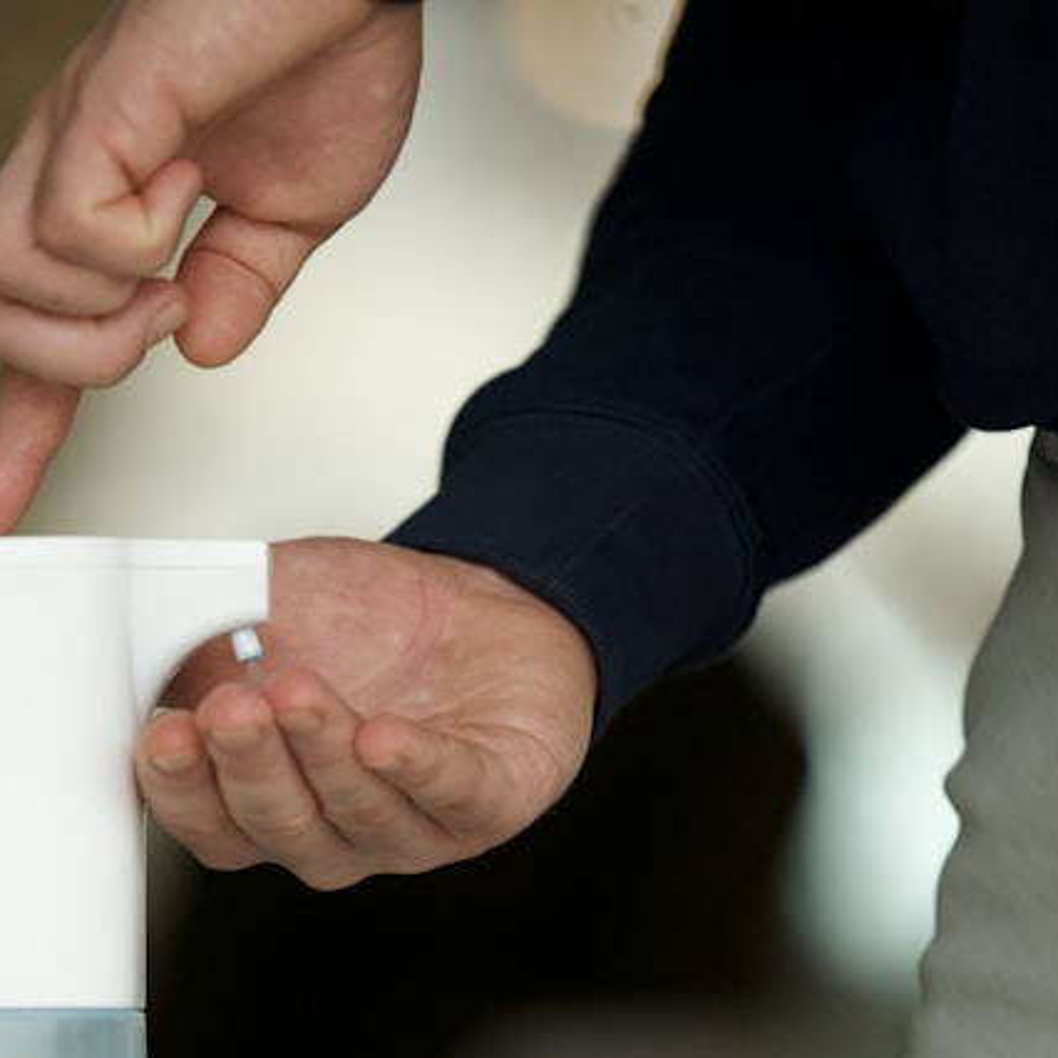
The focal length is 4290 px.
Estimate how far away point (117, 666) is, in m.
0.975
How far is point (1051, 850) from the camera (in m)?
1.066
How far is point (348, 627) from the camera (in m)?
1.065
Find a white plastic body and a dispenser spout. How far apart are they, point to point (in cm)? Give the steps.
White plastic body: at (1, 756), depth ≈ 96.2 cm
Dispenser spout: at (192, 604), depth ≈ 99.0 cm
Offset in the image plane ≈ 5.6 cm
Depth offset = 99.0 − 96.2 = 2.8 cm
Straight-line distance = √(offset in the image plane² + depth offset²) = √(5.6² + 2.8²) = 6.3 cm
